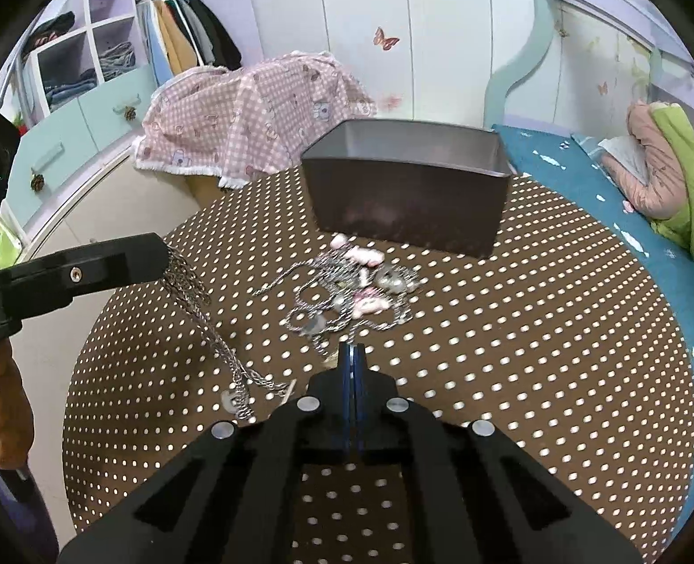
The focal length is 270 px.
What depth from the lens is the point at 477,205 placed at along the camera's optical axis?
153 millimetres

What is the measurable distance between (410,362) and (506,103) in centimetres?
148.7

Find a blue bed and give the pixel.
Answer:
(593,184)

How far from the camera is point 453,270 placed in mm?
180

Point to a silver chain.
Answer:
[208,322]

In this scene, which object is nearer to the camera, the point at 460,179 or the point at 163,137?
the point at 460,179

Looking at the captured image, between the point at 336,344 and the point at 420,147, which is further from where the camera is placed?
the point at 420,147

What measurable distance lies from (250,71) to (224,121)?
17.4 centimetres

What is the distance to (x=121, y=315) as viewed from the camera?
0.195 m

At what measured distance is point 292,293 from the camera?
0.608 feet

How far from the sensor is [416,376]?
135 mm

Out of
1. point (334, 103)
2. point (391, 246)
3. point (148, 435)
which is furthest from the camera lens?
point (334, 103)

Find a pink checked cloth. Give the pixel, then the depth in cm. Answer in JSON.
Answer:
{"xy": [252, 117], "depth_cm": 61.2}

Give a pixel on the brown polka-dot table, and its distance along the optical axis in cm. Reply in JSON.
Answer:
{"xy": [549, 348], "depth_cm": 12.8}

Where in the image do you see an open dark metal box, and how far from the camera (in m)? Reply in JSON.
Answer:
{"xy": [407, 206], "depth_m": 0.175}

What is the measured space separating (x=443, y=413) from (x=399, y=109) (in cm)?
144.9

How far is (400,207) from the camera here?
0.178 meters

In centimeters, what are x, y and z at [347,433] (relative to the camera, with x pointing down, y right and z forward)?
(4.3, 0.0, 7.0)

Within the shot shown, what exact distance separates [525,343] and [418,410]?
105mm

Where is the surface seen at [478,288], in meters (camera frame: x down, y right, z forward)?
(0.004, 0.086, 0.166)

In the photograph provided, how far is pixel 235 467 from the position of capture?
55 mm

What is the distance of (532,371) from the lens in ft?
0.404
